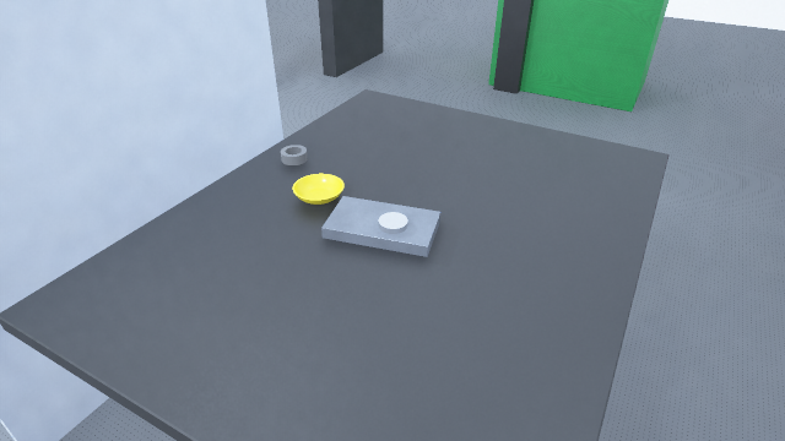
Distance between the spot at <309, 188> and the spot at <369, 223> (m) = 0.170
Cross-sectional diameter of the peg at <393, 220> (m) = 0.045
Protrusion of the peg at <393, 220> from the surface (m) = 0.010
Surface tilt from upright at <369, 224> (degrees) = 90
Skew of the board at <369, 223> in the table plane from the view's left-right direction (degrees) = 16
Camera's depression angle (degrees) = 35
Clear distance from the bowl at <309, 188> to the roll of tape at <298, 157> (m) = 0.084
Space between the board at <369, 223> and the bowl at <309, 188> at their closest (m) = 0.008
